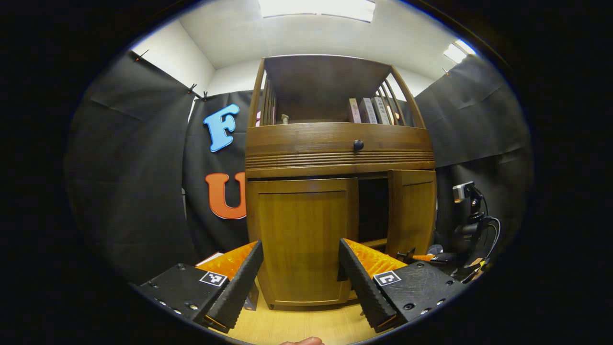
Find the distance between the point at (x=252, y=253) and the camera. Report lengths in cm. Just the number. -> 10.8
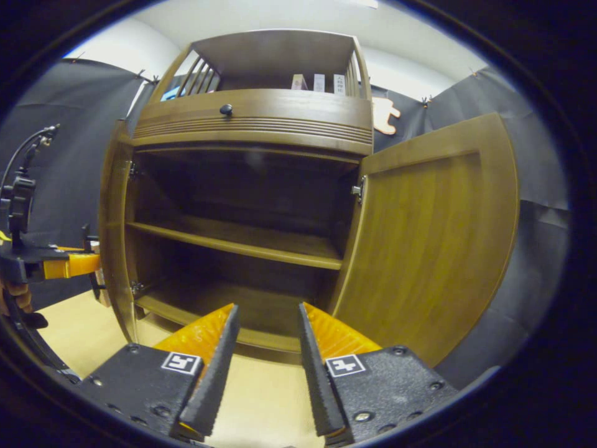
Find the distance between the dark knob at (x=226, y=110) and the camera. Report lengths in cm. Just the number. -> 30.9
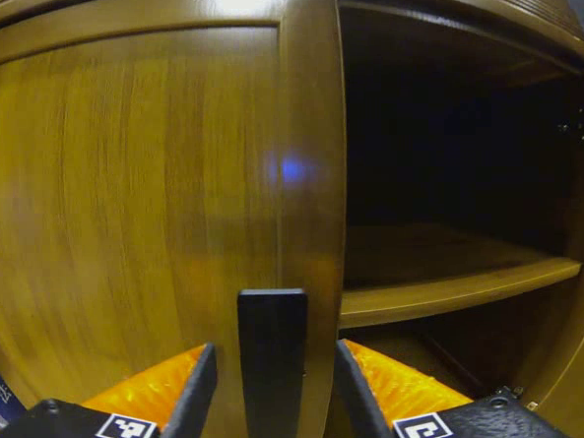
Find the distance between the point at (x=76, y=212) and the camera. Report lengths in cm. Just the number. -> 11.4
